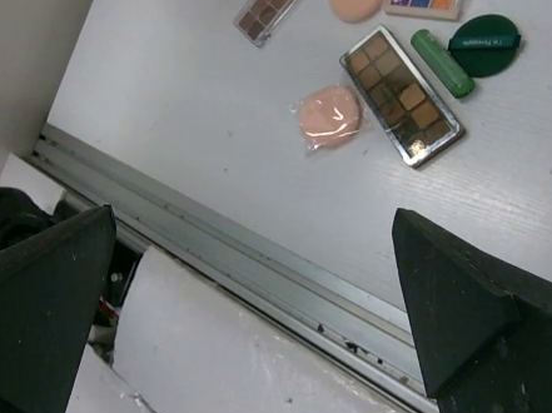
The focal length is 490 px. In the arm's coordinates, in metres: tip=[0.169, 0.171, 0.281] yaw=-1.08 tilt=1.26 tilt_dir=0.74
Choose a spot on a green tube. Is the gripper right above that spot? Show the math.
Green tube: at (432, 53)
Where the gripper would land: (486, 274)
Offset right in the picture ≈ -0.018 m
Offset up in the picture ≈ 0.176 m
Picture right, in the arm's axes = (cos(yaw), sin(yaw)) = (cos(-1.08), sin(-1.08)) = (0.471, -0.882)
Picture up, in the arm's axes = (-sin(yaw), cos(yaw)) = (0.882, 0.471)
Move = offset right × picture right + offset up × picture up = -0.018 × (0.471, -0.882) + 0.176 × (0.882, 0.471) = (0.147, 0.099) m
Target = tip + move = (0.169, 0.171) + (0.147, 0.099) = (0.316, 0.270) m
Distance to move = √(0.147² + 0.099²) = 0.177 m
Lined up (within 0.02 m)? 0.177 ≥ 0.02, so no
